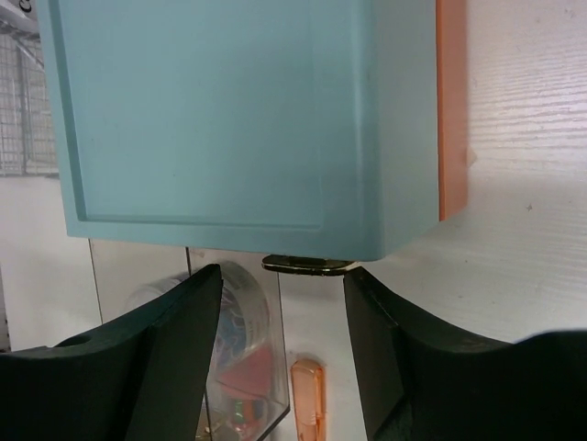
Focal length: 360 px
Which has the larger depth value, the point at (415, 152) or the point at (311, 86)? -> The point at (415, 152).
Verify: the point at (315, 201) has smaller depth from the camera than the point at (280, 419). Yes or no? -> Yes.
How far does the camera sit from the point at (535, 35), in inches? Round it. -> About 7 in.
Camera distance of the point at (216, 71), in inches? Round it. -> About 4 in.
